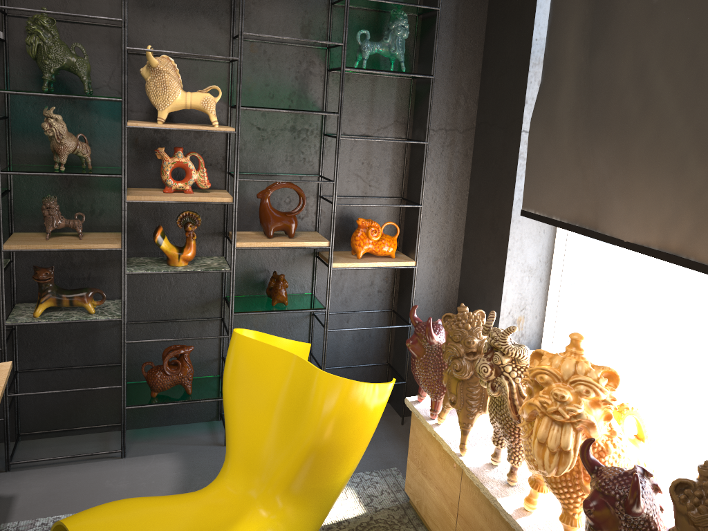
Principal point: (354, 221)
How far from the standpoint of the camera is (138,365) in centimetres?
320

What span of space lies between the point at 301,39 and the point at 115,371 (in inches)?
75.9

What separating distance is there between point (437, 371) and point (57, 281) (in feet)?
6.19

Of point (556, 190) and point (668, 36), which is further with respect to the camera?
point (556, 190)

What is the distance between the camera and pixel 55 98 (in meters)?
2.83

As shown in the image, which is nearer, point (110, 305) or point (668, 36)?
point (668, 36)

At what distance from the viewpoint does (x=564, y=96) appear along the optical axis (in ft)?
8.76

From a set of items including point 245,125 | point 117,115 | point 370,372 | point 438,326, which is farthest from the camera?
point 370,372

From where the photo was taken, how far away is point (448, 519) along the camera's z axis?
2.39 meters

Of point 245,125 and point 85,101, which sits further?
point 245,125

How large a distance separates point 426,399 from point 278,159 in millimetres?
1433

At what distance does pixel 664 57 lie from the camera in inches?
85.0

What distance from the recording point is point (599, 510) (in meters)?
1.49

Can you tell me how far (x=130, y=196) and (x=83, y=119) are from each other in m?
0.46

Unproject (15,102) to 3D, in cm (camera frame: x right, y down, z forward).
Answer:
(-154, -54, 278)

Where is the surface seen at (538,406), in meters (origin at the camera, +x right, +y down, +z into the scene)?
(0.51, 0.51, 1.68)

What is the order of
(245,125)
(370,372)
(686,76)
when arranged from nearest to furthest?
(686,76) < (245,125) < (370,372)

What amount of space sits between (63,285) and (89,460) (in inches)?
33.6

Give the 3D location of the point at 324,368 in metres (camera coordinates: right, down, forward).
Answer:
(-0.16, 0.78, 3.26)

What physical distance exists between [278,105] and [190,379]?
4.83 ft

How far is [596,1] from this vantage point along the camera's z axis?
2.49m

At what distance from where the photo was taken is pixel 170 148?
304 cm

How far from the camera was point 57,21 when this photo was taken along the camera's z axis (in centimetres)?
277
